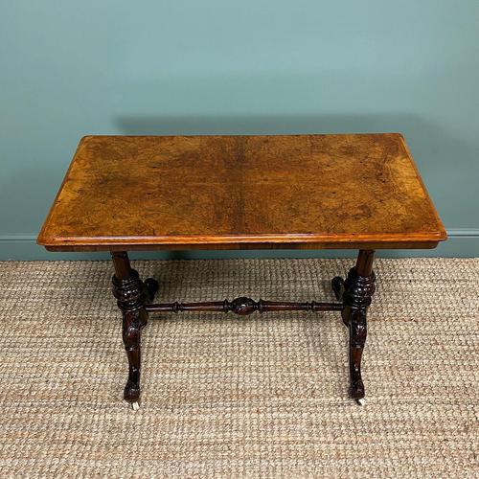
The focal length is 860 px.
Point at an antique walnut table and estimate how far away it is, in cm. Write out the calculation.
Location: (241, 214)
Edges: (49, 214), (437, 214)
Apparent size = 437 − 49 = 388 px
Actual size ≈ 108.2 cm
Distance from the camera = focal length × actual size ÷ apparent size = 860 × 108.2 ÷ 388 = 239.8 cm
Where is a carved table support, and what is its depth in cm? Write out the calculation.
Location: (132, 318)
Edges: (123, 251), (136, 408)
Apparent size = √((136 − 123)² + (408 − 251)²) = 158 px
Actual size ≈ 48.1 cm
Distance from the camera = focal length × actual size ÷ apparent size = 860 × 48.1 ÷ 158 = 261.8 cm
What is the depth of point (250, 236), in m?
2.248
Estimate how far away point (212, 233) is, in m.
2.257
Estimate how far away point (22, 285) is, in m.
3.076
